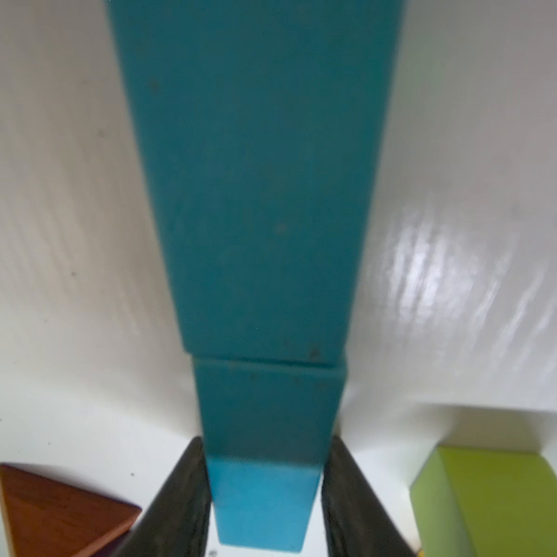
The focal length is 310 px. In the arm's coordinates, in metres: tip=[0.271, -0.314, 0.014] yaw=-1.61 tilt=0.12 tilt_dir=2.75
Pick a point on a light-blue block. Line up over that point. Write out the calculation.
Light-blue block: at (264, 501)
Spot straight below the gripper: (267, 453)
Offset right in the picture ≈ 0.000 m
Offset up in the picture ≈ -0.005 m
Picture right, in the arm's axes = (cos(yaw), sin(yaw)) = (cos(-1.61), sin(-1.61)) = (-0.039, -0.999)
Picture up, in the arm's axes = (-sin(yaw), cos(yaw)) = (0.999, -0.039)
Move = offset right × picture right + offset up × picture up = 0.000 × (-0.039, -0.999) + (-0.005) × (0.999, -0.039) = (-0.005, 0.000) m
Goal = tip + move = (0.271, -0.314) + (-0.005, 0.000) = (0.266, -0.314) m
Length of the move = √((-0.005)² + 0.000²) = 0.005 m
Lined up before moving (within 0.02 m)? 0.005 < 0.02, so yes
